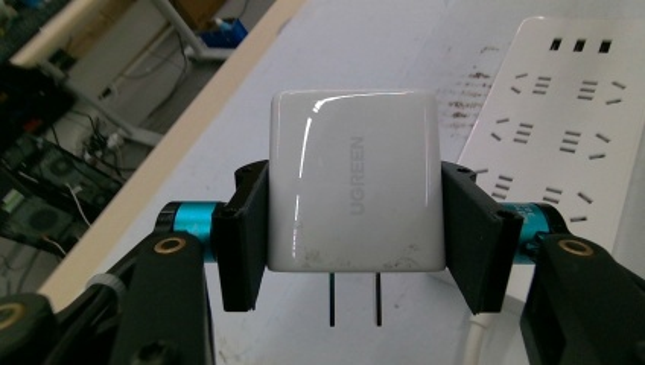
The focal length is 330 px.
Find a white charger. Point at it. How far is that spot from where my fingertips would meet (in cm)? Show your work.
Where the fingertips would meet: at (350, 204), depth ≈ 11.4 cm
White charger: at (353, 183), depth ≈ 8.1 cm
Ahead = object depth − fingertip depth = 8.1 − 11.4 = -3.3 cm
Right of the fingertips ≈ -0.2 cm
Down from the fingertips ≈ -0.7 cm
Straight-line distance = √(ahead² + right² + down²) = √((-3.3)² + (-0.2)² + (-0.7)²) = 3.4 cm
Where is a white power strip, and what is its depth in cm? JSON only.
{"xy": [565, 114], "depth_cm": 20.5}
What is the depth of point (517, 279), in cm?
16.9
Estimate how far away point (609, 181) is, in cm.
17.7
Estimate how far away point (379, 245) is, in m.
0.081
